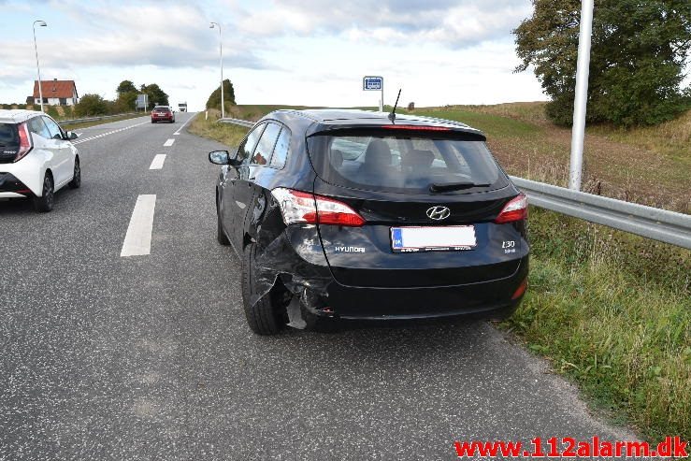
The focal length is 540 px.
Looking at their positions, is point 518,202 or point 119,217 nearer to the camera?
point 518,202

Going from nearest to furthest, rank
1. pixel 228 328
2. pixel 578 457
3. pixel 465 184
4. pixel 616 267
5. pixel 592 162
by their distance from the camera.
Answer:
1. pixel 578 457
2. pixel 465 184
3. pixel 228 328
4. pixel 616 267
5. pixel 592 162

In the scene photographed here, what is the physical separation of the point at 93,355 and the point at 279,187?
1.60 metres

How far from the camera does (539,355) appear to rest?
3.51m

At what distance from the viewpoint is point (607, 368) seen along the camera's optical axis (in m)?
3.21

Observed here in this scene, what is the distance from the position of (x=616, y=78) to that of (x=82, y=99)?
60.5 metres

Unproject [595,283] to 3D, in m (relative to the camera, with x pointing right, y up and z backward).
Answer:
(2.10, -0.45, -4.55)

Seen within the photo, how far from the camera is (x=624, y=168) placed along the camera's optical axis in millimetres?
18516

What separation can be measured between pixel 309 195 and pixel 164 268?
275 centimetres

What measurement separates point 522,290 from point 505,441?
101 centimetres

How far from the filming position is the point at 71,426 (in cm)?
267

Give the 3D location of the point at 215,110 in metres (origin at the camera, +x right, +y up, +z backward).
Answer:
(-12.89, 11.87, -53.69)

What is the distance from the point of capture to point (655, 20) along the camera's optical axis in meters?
32.2

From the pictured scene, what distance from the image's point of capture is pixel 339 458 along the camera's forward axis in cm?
247

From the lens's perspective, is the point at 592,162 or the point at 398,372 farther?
the point at 592,162

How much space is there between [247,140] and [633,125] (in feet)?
118

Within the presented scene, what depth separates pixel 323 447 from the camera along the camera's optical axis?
2545mm

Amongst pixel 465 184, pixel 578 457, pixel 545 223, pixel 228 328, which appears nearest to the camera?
pixel 578 457

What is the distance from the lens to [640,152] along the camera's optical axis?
26.2m

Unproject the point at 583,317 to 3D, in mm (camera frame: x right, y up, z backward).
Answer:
(1704, -621, -3867)

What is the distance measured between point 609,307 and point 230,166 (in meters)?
3.46

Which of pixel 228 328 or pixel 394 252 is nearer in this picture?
pixel 394 252

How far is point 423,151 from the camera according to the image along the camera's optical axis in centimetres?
326
